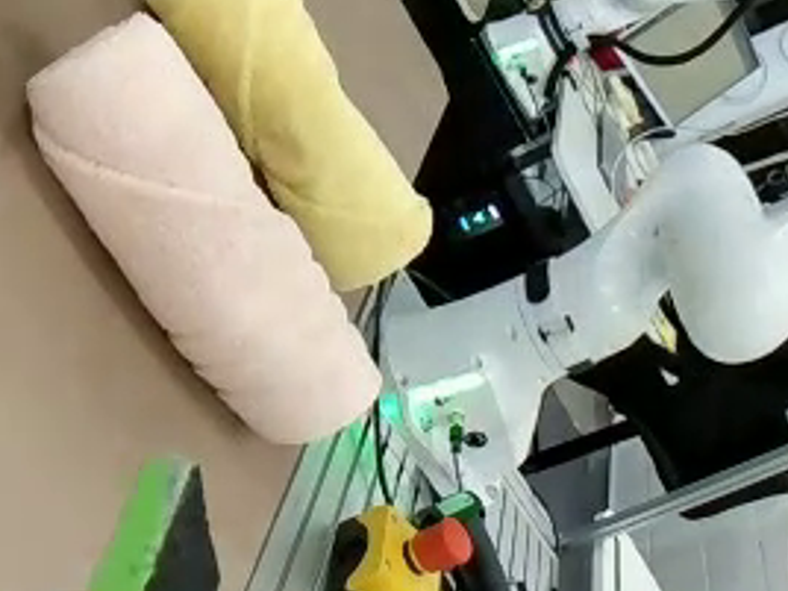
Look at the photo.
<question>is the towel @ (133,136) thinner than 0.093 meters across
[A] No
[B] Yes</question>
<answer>B</answer>
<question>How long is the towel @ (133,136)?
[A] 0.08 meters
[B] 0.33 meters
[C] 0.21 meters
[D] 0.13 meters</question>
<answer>C</answer>
